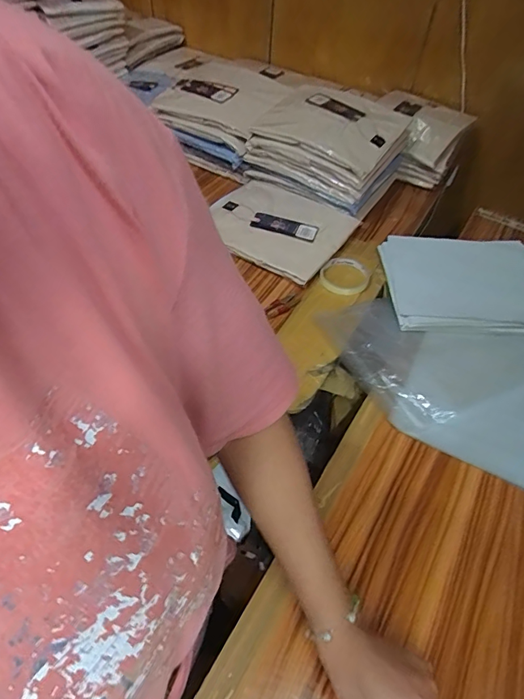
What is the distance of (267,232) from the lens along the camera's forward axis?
31.59 inches

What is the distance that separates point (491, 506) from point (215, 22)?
4.603ft

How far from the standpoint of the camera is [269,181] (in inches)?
35.39

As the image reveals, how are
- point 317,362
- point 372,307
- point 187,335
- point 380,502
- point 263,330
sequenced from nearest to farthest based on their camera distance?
point 187,335, point 263,330, point 380,502, point 317,362, point 372,307

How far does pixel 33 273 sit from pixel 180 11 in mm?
1524

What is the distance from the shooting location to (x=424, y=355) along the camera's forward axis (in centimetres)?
63.1

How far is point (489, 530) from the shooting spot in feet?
1.610

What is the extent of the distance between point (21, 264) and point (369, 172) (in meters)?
0.788

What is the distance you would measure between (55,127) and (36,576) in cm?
15.4

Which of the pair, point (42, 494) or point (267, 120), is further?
point (267, 120)

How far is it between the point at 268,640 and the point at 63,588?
31.4 centimetres

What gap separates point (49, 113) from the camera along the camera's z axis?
145mm

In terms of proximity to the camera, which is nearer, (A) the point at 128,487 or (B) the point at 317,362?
(A) the point at 128,487

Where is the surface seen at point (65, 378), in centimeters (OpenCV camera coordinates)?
(-7.0, 1.0, 15.6)

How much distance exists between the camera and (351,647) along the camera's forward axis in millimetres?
353

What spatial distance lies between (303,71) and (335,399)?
994 mm

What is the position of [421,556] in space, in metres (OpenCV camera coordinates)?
(0.172, 0.224, 0.474)

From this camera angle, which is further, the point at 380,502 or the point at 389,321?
the point at 389,321

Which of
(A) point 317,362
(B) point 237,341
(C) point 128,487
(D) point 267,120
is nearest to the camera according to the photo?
(C) point 128,487

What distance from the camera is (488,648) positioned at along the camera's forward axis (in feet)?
1.393

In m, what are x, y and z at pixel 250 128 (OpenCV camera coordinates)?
(-0.023, -0.432, 0.855)

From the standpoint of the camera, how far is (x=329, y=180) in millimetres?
824

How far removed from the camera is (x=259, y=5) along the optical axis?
117.6cm
